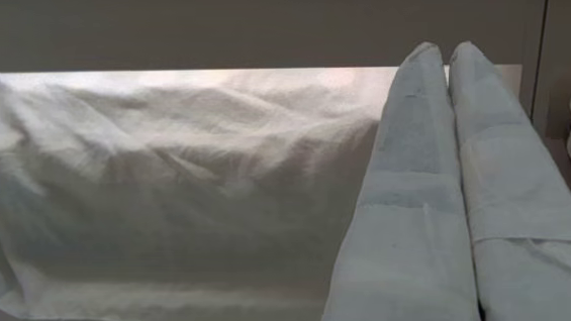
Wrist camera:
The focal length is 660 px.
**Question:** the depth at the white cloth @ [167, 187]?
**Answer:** ~927 millimetres.

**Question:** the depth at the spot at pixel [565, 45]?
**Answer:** ~589 millimetres.

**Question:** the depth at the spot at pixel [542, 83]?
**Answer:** ~624 millimetres.

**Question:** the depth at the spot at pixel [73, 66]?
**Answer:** ~680 millimetres.

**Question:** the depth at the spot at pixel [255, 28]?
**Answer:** ~616 millimetres.

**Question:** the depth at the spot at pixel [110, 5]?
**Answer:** ~620 millimetres.

